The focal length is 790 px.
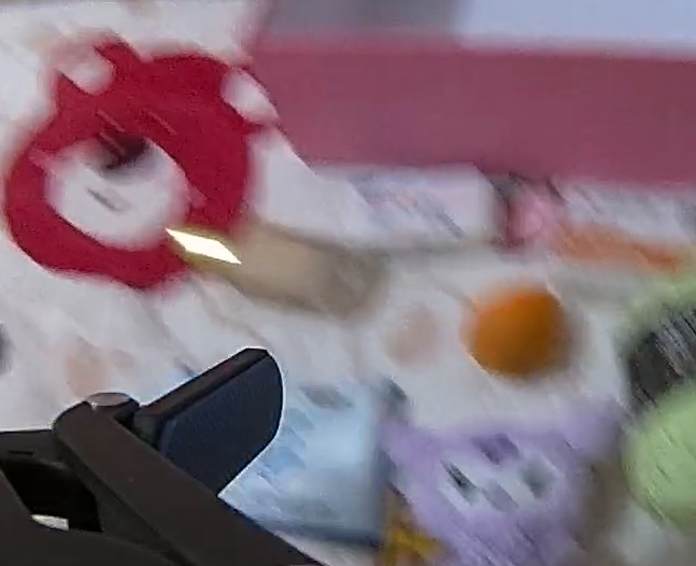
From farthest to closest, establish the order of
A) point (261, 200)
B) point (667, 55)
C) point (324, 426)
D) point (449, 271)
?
1. point (261, 200)
2. point (449, 271)
3. point (324, 426)
4. point (667, 55)

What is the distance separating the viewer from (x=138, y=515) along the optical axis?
2.92 inches

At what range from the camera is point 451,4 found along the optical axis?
52.6 centimetres

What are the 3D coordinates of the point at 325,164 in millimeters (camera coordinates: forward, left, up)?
(480, 14, 71)

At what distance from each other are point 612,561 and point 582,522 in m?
0.022

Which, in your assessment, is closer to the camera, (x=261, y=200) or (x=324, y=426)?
(x=324, y=426)

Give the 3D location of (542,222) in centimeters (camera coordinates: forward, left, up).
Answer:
(42.2, -10.5, 3.2)

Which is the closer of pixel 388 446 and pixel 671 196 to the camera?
pixel 388 446

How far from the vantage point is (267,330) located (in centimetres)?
43.0

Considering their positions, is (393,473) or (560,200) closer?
(393,473)

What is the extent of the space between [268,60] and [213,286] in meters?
0.130

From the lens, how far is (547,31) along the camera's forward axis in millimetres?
489

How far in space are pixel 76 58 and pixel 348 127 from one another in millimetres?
291

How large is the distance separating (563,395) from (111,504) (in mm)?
313

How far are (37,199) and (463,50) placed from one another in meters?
0.323

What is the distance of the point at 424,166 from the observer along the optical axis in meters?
0.453

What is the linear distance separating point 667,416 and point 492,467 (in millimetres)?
74

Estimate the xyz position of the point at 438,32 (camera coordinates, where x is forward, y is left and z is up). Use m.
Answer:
(0.514, -0.058, 0.166)

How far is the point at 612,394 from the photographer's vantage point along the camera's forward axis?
35.8cm

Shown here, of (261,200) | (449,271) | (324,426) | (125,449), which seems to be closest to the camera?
(125,449)

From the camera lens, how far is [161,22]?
0.599m

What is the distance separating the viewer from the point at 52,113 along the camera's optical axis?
0.575 m

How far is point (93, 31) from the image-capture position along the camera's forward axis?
61.9 centimetres
